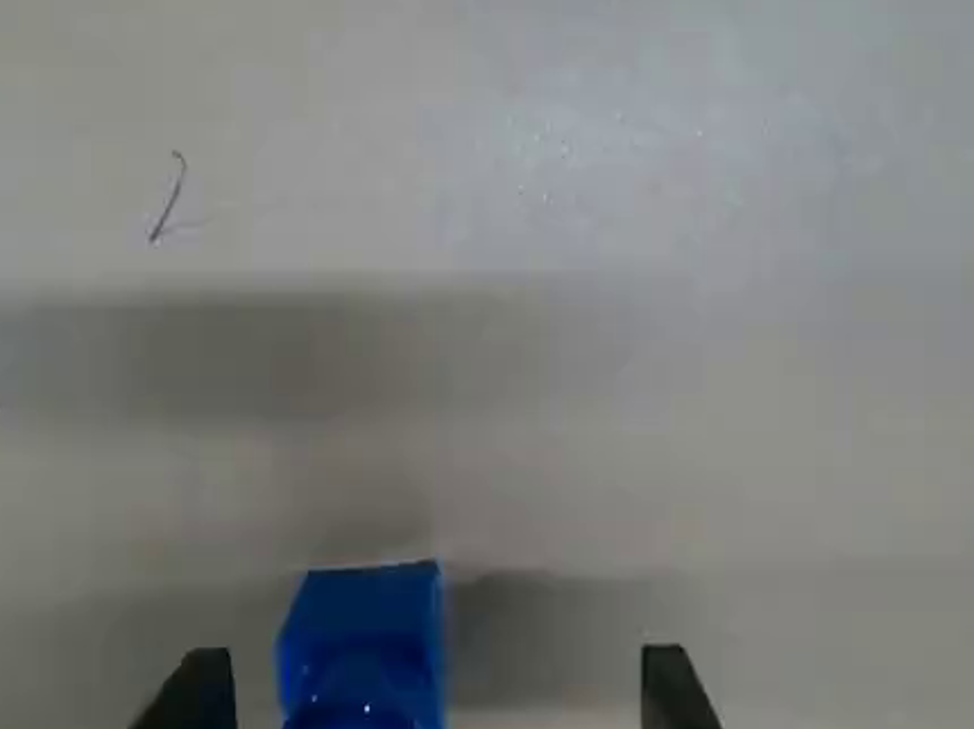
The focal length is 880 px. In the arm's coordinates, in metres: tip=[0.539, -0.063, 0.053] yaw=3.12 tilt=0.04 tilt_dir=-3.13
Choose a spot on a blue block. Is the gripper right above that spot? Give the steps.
Blue block: pixel (359, 687)
Spot straight below the gripper: (445, 628)
Offset right in the image ≈ -0.015 m
Offset up in the image ≈ 0.000 m
Image right, in the arm's axes = (cos(yaw), sin(yaw)) = (cos(3.12), sin(3.12)) = (-1.000, 0.022)
Image up, in the arm's axes = (-sin(yaw), cos(yaw)) = (-0.022, -1.000)
Move = offset right × image right + offset up × image up = -0.015 × (-1.000, 0.022) + 0.000 × (-0.022, -1.000) = (0.015, 0.000) m
Goal = tip + move = (0.539, -0.063) + (0.015, 0.000) = (0.554, -0.063) m
Length of the move = √(0.015² + 0.000²) = 0.015 m
Lined up (within 0.02 m)? 0.015 < 0.02, so yes
